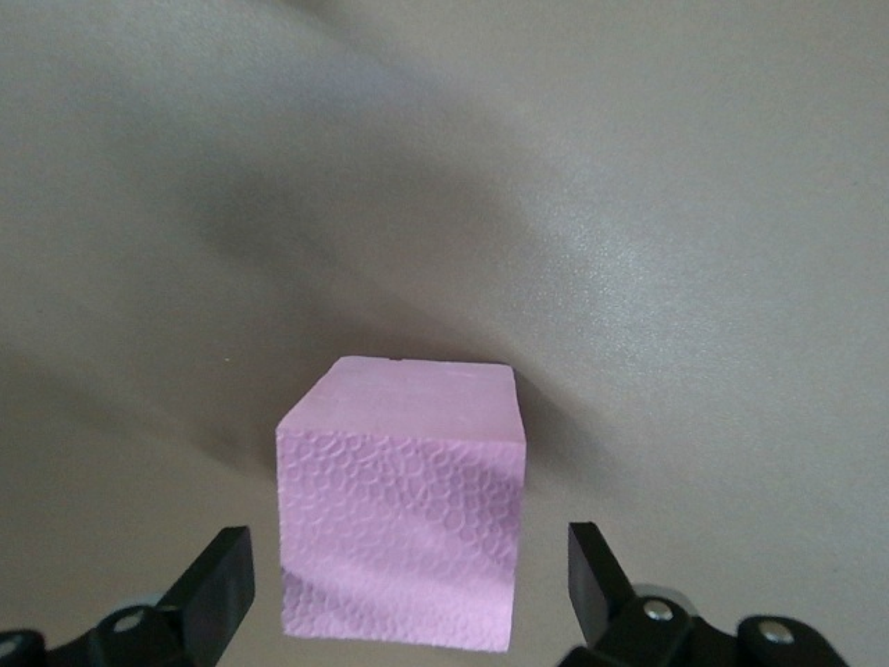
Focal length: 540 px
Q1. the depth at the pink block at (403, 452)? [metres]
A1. That's 0.125 m.

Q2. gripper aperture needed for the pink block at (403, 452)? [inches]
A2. It's about 2.3 in across.

